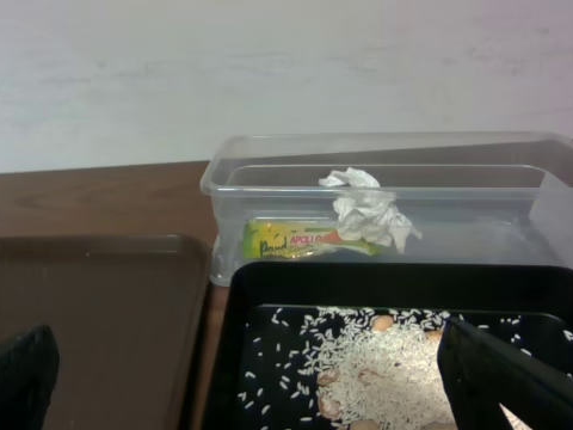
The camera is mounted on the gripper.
Question: The gripper must shift which way to line up with the black tray at [560, 299], left or right?
Answer: right

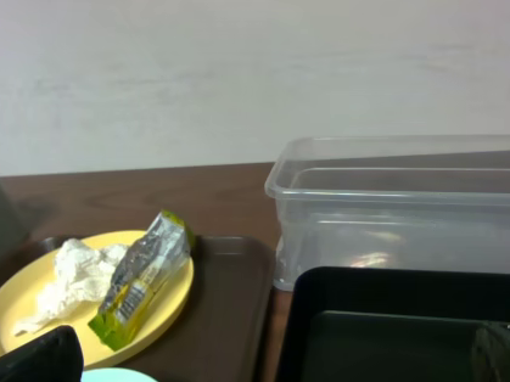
Question: The gripper must shift which way to line up with the black tray at [375, 369], left or right?
Answer: right

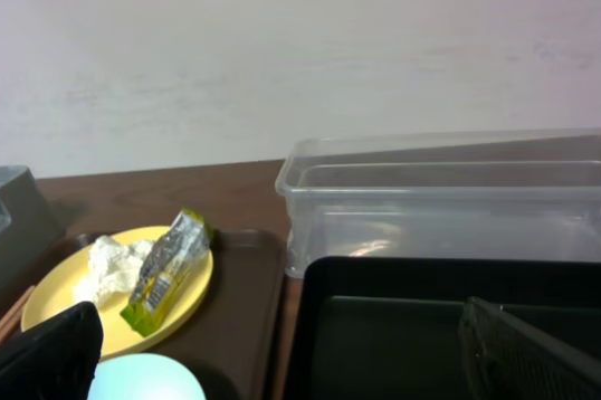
Question: The gripper must shift which way to line up with the black tray at [377, 344], left or right?
Answer: right

